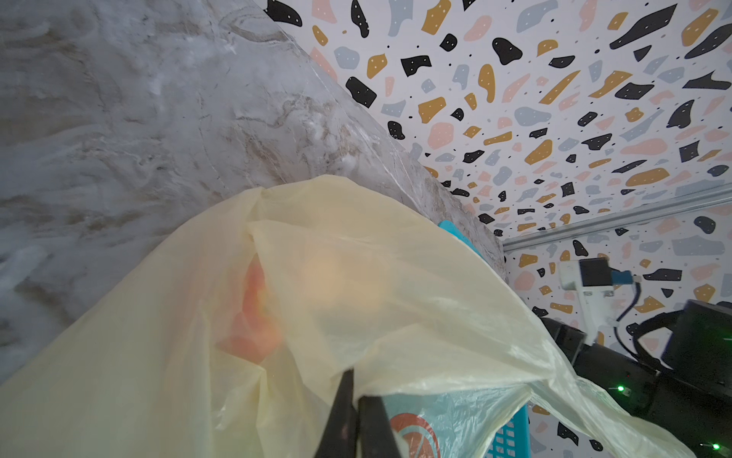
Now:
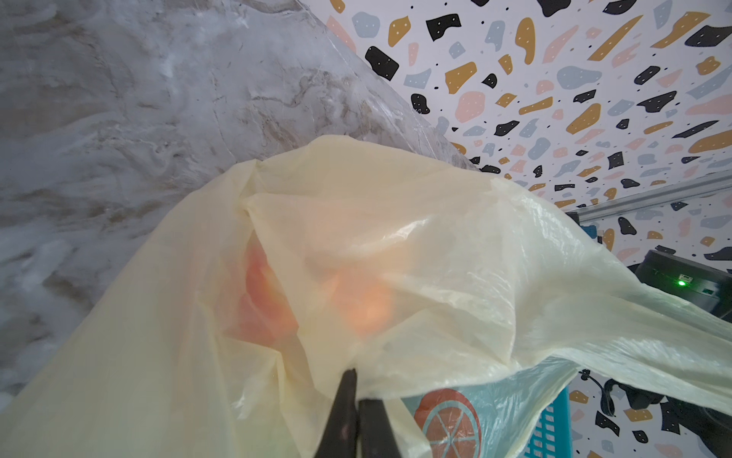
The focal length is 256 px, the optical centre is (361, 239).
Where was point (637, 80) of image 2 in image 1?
[580, 123]
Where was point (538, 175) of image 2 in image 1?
[502, 200]
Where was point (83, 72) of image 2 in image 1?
[72, 86]
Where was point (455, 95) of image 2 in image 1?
[427, 125]
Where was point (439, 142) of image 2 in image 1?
[413, 166]
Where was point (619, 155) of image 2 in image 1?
[570, 185]
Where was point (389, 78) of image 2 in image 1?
[367, 106]
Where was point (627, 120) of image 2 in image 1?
[574, 155]
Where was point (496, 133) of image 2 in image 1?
[465, 160]
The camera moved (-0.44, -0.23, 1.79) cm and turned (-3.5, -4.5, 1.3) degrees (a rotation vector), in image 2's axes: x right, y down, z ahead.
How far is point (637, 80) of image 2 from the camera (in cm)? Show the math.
Match in image 1: (580, 123)
Lens distortion: small, but non-square pixels can throw off triangulation
Estimated depth ≈ 39.0 cm
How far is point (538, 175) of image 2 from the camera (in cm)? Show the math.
Match in image 1: (502, 200)
Lens distortion: small
With the camera's turn undone = (502, 200) rotated by (3.5, 4.5, -1.3) degrees = (530, 178)
Disparity in x = 530 − 538 = -8 px, too small to triangulate
Estimated depth ≈ 60.3 cm
